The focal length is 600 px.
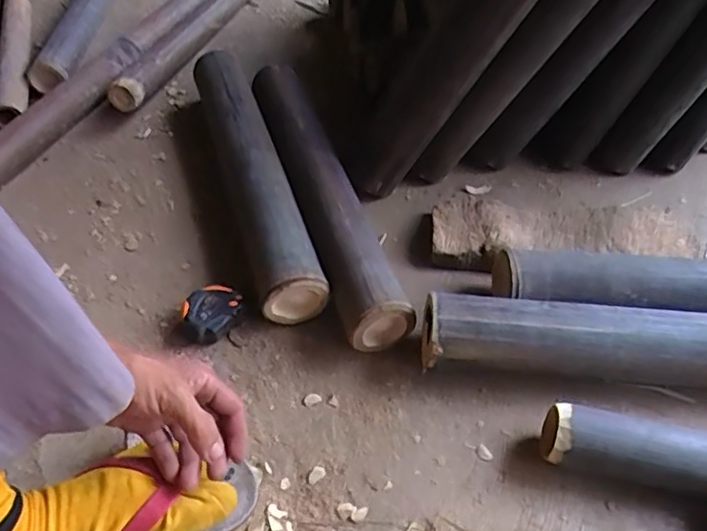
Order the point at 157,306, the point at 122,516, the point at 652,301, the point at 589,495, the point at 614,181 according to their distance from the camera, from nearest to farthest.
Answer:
the point at 122,516
the point at 589,495
the point at 652,301
the point at 157,306
the point at 614,181

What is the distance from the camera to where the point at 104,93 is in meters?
0.92

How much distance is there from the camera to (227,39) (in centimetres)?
113.8

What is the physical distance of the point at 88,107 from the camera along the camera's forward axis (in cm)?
91.9

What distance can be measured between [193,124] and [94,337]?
2.091 feet

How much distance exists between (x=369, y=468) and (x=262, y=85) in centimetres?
60.7

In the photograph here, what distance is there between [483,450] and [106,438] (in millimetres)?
370

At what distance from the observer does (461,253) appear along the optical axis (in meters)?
0.74

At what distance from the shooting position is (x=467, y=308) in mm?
610

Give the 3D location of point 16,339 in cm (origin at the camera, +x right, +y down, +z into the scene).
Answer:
(-17.9, 3.9, 31.6)

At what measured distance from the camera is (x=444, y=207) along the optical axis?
0.81 m

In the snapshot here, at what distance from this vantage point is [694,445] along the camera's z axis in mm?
534

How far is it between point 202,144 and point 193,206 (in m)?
0.11

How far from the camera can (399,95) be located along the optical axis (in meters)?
0.96

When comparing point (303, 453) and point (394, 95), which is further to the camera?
point (394, 95)

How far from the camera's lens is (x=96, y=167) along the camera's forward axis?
0.86m

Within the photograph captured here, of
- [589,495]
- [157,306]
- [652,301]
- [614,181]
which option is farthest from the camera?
[614,181]

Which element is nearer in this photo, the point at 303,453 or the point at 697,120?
the point at 303,453

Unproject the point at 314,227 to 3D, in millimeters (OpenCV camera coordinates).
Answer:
(-47, -46, 726)

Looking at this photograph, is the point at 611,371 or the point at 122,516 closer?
the point at 122,516

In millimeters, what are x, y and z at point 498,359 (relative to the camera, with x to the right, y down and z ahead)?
(146, 95, 603)

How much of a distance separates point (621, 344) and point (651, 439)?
0.09 meters

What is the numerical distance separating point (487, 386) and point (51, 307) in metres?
0.45
